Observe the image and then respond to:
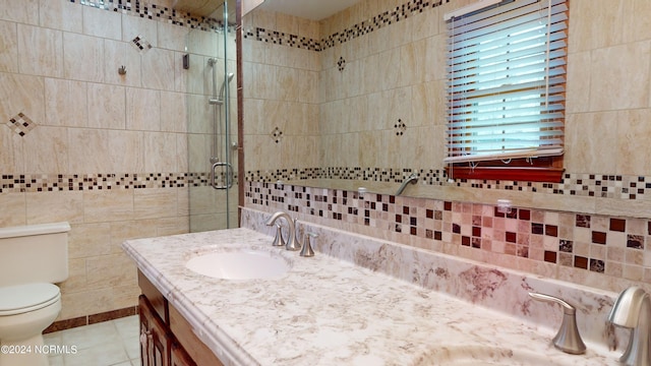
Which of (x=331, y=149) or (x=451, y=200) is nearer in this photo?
(x=451, y=200)

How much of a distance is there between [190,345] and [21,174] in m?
2.11

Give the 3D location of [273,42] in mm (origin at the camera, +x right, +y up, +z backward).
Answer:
(-257, 691, -1884)

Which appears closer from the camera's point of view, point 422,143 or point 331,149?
point 422,143

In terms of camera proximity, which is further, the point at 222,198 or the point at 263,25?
the point at 222,198

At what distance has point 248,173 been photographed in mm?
2062

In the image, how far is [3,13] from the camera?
230 cm

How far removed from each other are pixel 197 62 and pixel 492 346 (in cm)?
275

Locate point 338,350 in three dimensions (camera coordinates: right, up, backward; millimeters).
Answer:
(23, -306, -703)

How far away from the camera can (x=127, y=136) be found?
2.74 m

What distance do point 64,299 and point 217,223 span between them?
1.13 m

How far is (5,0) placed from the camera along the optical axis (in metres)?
2.30

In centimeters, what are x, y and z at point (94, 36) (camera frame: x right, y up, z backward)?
(-156, 99, -258)

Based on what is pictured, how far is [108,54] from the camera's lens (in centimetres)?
264

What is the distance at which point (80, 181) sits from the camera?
2598 mm

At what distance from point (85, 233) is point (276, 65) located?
184 cm

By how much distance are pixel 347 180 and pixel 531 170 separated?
685mm

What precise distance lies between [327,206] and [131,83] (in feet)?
6.64

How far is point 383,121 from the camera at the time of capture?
1.29 meters

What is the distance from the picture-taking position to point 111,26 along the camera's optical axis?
264cm

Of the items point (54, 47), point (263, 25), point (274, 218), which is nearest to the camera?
point (274, 218)

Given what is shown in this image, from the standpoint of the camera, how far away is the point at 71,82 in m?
2.53

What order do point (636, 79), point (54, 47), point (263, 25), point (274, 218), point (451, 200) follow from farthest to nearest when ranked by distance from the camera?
point (54, 47) → point (263, 25) → point (274, 218) → point (451, 200) → point (636, 79)
